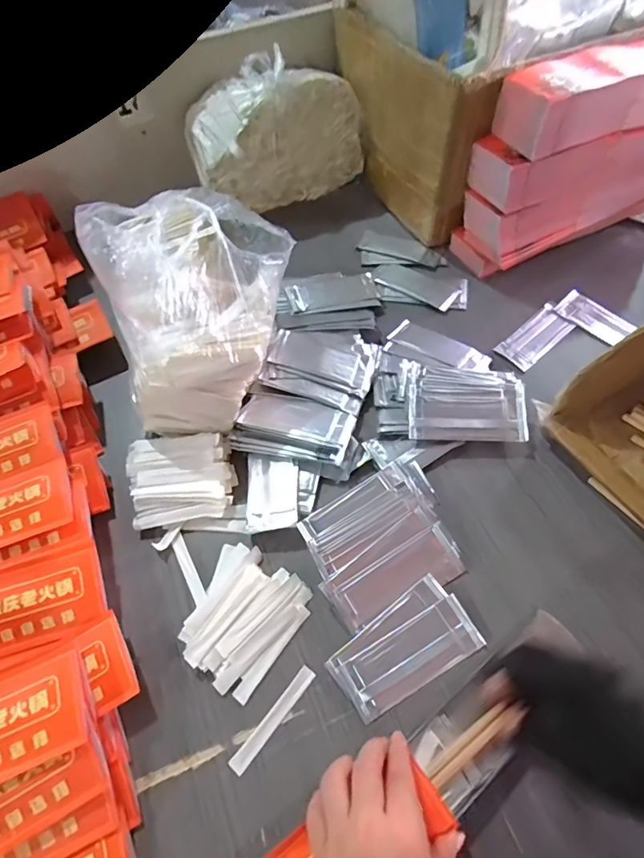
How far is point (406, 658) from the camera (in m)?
0.392
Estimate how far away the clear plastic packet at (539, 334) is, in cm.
58.1
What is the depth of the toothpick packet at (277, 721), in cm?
38.5
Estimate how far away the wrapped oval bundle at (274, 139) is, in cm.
70.0
